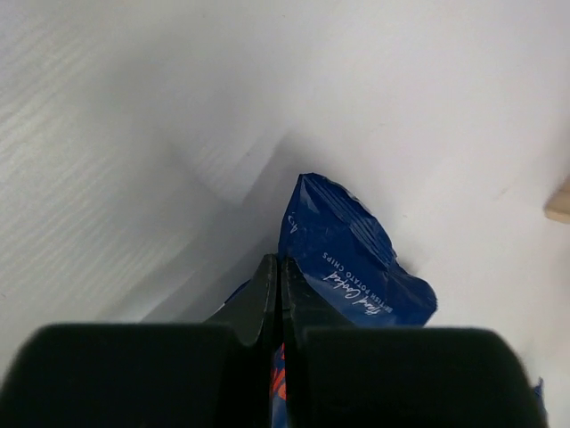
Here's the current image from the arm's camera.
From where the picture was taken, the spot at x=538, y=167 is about 0.270 metres away.
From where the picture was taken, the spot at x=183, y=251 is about 0.159 metres away.
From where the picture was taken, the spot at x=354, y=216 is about 0.166 metres away.
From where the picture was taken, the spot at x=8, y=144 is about 0.120 metres away.
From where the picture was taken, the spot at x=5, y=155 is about 0.121 metres away.
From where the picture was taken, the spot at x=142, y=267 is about 0.153 metres away.
